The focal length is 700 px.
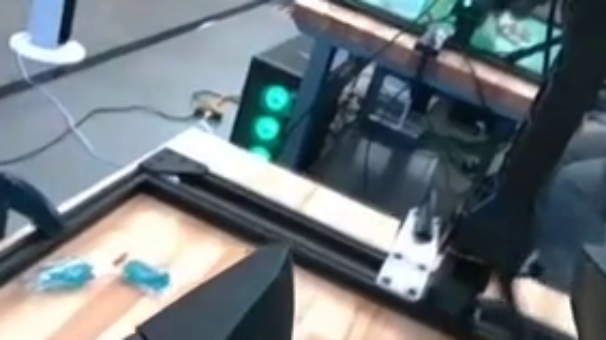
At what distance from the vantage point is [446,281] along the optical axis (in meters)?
0.731

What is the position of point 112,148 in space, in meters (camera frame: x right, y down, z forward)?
(-0.667, -0.077, 2.549)

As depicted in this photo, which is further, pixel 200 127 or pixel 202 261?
pixel 200 127

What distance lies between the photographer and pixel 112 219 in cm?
73.9

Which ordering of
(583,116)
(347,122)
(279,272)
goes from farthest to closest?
(347,122) → (583,116) → (279,272)

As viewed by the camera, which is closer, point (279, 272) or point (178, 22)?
point (279, 272)

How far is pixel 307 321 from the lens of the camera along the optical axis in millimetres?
685

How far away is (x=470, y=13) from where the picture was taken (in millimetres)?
1806

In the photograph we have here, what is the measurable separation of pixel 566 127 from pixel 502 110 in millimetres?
1081

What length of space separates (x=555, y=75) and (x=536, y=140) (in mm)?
62

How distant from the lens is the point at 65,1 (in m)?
3.056

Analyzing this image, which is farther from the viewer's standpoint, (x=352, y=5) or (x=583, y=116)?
(x=352, y=5)

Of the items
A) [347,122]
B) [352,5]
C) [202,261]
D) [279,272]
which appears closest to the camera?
[279,272]

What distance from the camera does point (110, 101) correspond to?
112.42 inches

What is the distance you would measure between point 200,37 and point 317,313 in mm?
3244

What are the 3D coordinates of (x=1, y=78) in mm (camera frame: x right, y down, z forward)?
(-1141, -353, 2774)

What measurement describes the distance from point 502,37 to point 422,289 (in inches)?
55.77

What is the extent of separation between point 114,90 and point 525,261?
8.268 ft

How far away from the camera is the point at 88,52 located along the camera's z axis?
3.193 m

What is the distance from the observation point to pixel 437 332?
28.37 inches

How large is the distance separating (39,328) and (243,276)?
0.546m

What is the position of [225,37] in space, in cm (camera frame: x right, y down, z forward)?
(-41.4, -73.4, 389.4)

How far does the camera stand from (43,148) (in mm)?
2422
